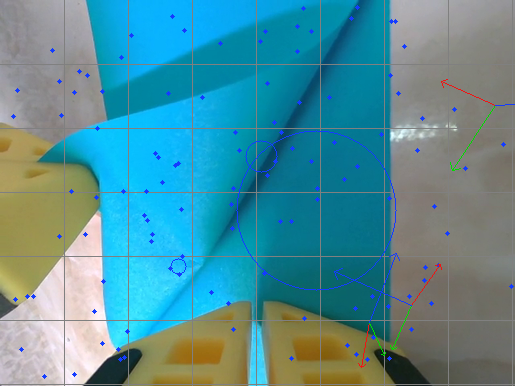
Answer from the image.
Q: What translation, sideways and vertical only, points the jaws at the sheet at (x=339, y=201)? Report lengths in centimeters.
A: Right 1.7 centimeters, up 4.1 centimeters
